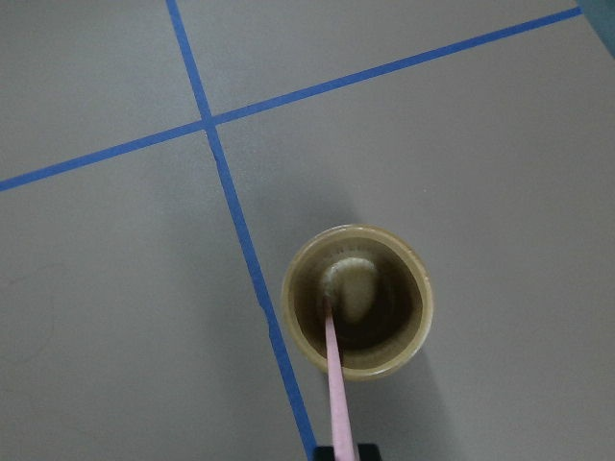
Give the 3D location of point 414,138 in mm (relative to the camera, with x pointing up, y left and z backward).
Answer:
(84, -98, -411)

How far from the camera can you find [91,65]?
44.1 centimetres

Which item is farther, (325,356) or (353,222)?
(353,222)

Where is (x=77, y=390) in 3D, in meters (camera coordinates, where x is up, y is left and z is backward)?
(-0.127, 0.182, -0.349)

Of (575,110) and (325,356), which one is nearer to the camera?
(325,356)

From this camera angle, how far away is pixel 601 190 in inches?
15.50

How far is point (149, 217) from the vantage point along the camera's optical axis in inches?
15.43

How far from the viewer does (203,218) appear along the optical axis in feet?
1.28

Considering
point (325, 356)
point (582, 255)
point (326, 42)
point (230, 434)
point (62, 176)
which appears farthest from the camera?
point (326, 42)

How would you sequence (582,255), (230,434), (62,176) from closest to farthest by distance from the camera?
(230,434) → (582,255) → (62,176)

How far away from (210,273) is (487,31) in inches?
14.20

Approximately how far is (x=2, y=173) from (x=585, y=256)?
52.3cm

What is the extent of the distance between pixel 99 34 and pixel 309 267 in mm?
354

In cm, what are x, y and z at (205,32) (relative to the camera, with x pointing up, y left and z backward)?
(20.0, 10.5, -45.1)

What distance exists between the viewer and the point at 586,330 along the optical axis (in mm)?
358

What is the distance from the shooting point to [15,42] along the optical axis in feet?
1.48

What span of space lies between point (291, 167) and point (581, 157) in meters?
0.26

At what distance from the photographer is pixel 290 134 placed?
0.41 metres

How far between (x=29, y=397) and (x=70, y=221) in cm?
14.6

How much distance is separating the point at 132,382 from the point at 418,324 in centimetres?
23.6

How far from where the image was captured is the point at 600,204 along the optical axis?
0.39 metres

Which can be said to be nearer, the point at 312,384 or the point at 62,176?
the point at 312,384

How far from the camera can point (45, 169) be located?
0.41m
